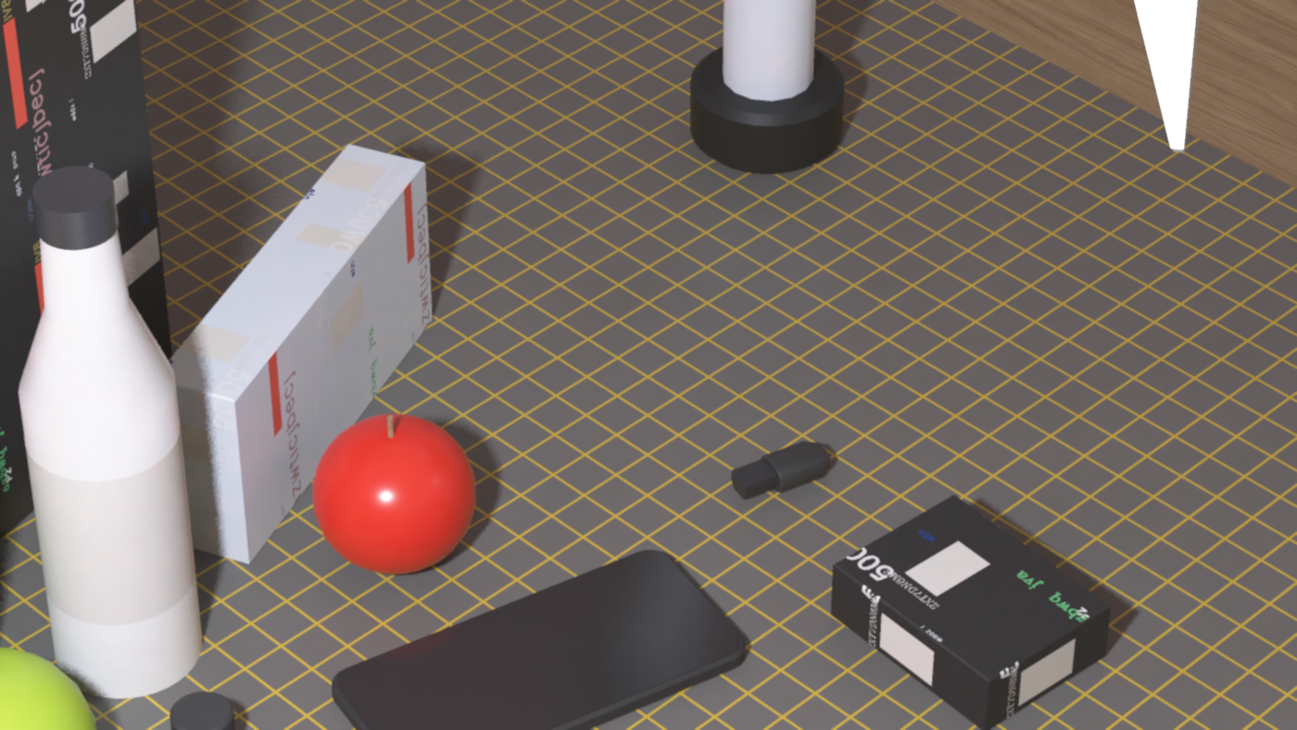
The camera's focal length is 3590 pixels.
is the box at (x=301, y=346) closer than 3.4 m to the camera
Yes.
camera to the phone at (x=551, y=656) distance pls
1.45 m.
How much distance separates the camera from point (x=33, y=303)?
1.49 m.
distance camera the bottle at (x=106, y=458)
1.37 m.
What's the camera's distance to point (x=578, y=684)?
1.44 m.
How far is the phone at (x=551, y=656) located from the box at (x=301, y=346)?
0.17 m.
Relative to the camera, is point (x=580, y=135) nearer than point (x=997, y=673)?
No.
